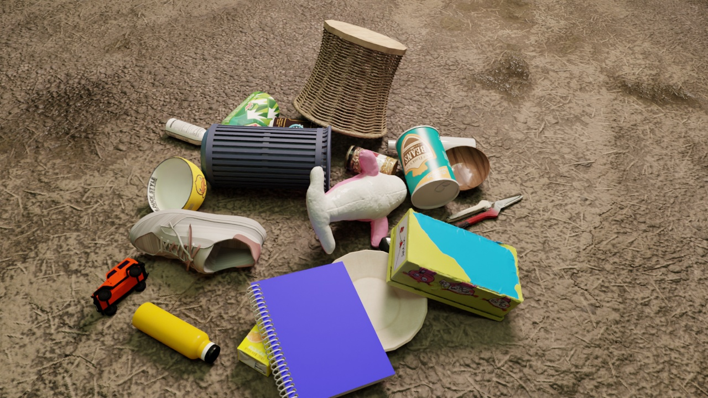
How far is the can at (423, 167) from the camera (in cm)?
105.3
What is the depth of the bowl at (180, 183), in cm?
97.8
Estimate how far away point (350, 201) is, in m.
0.908
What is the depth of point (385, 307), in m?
0.845
